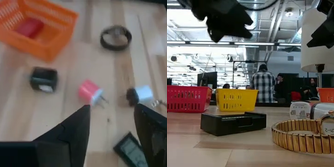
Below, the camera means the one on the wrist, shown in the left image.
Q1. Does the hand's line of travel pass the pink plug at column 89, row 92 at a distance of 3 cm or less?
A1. No.

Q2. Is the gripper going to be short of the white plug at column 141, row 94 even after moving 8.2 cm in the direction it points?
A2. Yes.

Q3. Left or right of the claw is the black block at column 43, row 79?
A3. Left, as far as I can tell.

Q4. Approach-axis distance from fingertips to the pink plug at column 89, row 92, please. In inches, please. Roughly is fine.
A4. 5 in along the approach axis.

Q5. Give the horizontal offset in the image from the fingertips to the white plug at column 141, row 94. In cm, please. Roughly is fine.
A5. I'd say 6 cm to the right.

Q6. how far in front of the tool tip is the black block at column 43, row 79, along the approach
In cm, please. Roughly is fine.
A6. 13 cm along the approach axis.

